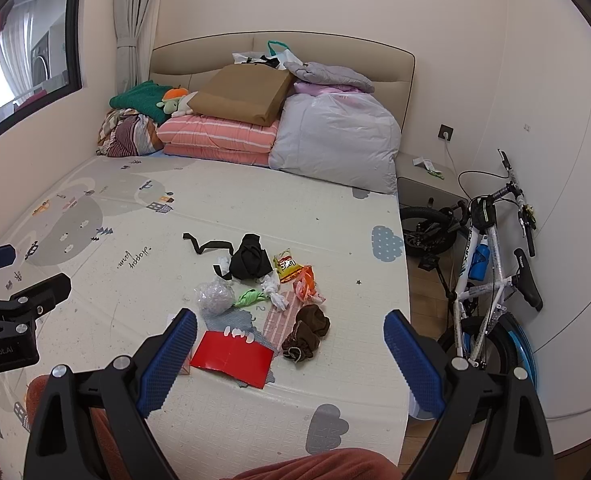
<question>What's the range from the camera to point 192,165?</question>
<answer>~0.999m</answer>
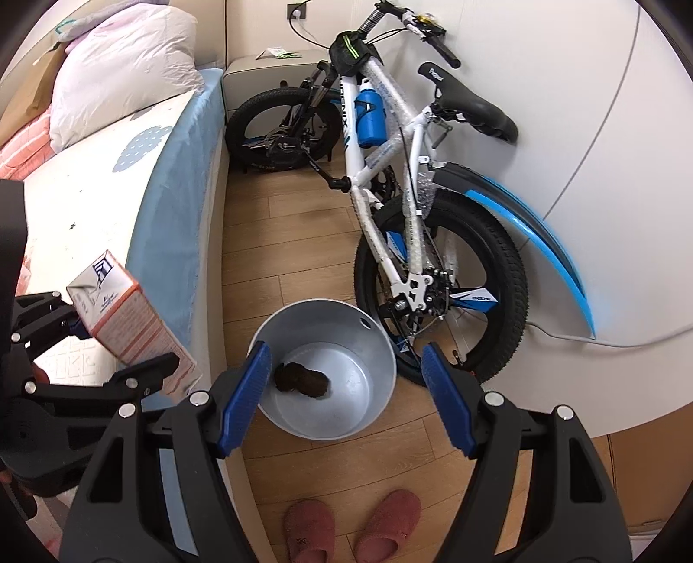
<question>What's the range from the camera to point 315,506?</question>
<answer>~0.427m</answer>
